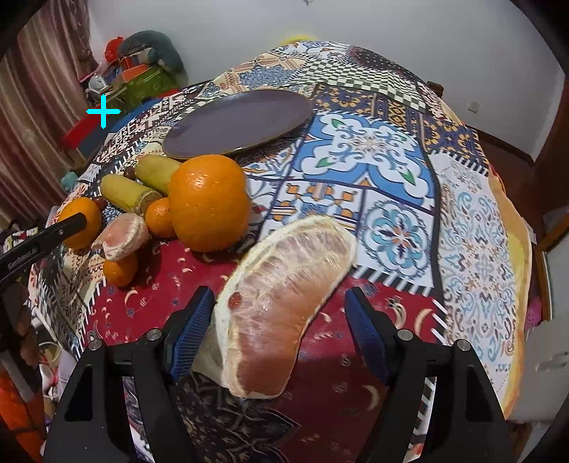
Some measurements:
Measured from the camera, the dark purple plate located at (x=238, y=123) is 25.6cm away.
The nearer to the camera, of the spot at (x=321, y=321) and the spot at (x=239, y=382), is the spot at (x=239, y=382).
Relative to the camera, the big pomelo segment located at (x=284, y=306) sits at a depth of 10.7cm.
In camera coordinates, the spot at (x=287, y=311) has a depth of 10.6cm.
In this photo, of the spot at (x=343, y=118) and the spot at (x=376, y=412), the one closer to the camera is the spot at (x=376, y=412).
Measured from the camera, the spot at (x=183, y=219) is 12.3cm away.
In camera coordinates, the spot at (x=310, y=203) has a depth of 15.8cm.
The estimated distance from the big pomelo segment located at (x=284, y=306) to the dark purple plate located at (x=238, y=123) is 24.1cm.
